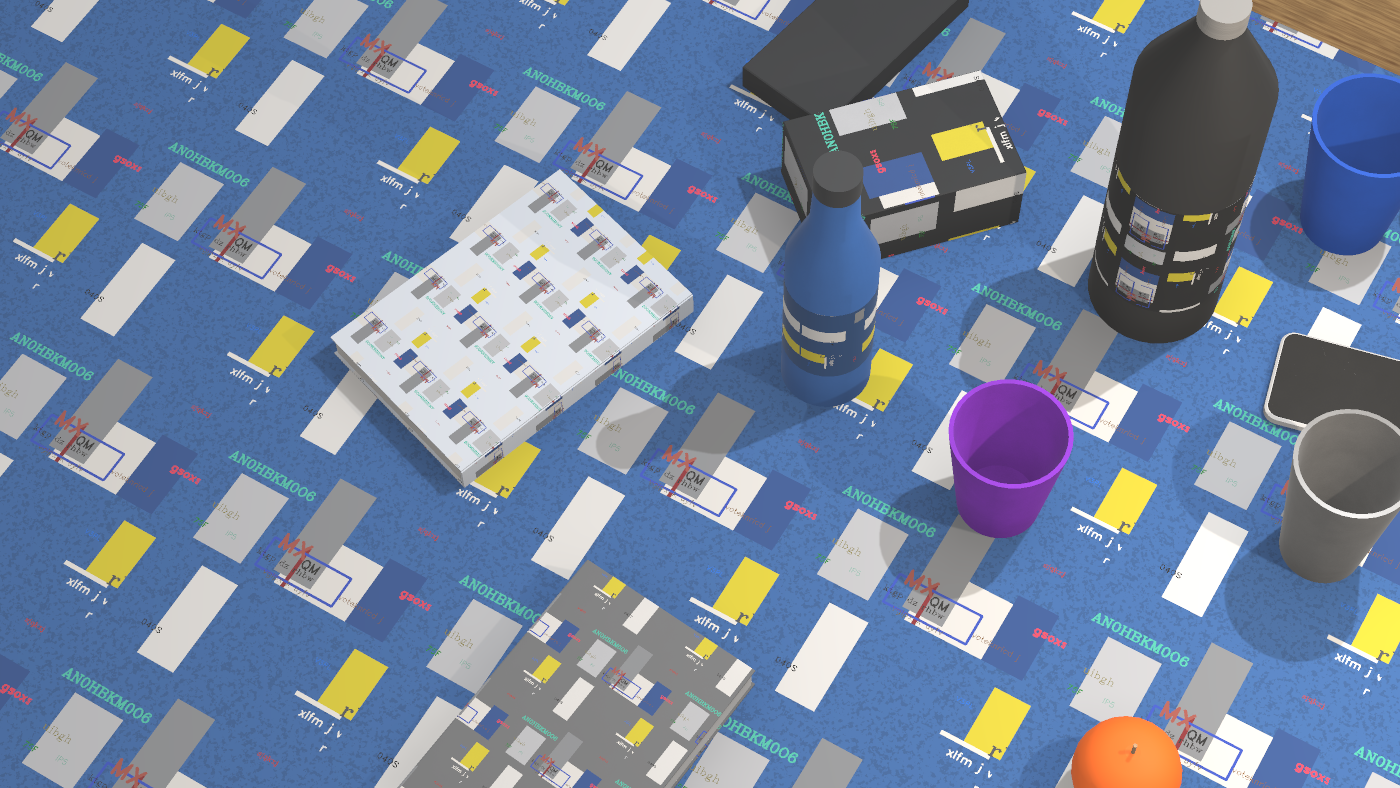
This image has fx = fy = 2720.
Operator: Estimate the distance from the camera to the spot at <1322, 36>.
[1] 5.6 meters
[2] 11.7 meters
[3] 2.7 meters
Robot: 3
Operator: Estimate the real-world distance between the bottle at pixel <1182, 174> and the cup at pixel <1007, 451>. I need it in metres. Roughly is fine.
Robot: 0.2 meters
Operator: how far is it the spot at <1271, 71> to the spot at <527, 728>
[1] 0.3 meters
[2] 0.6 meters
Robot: 2
